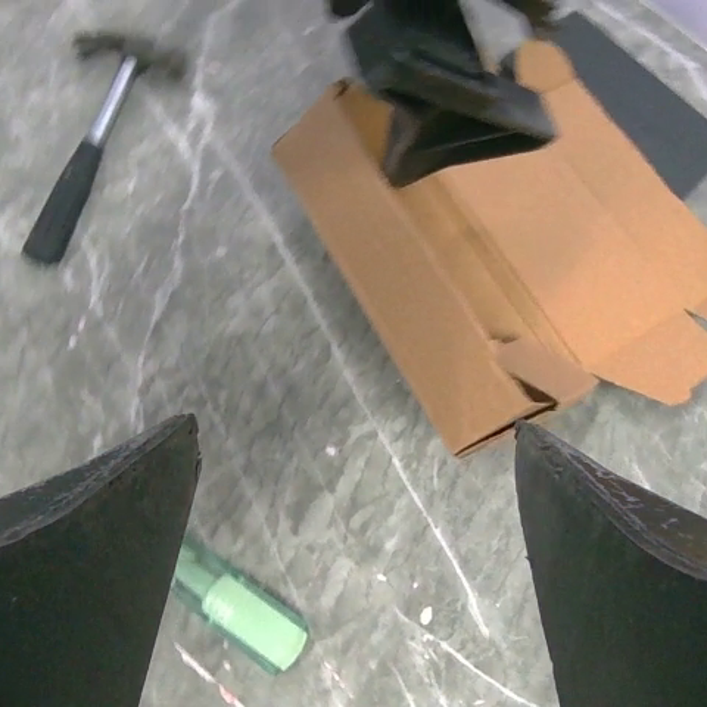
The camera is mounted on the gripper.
> Suppose a fan blew on the box seen at (532, 265) from the side that faces the centre of the picture. Which way would it get pushed, left or right?
right
> If the robot turns its camera a little to the right, does the green tube seen at (246, 614) move toward the middle of the view?
no
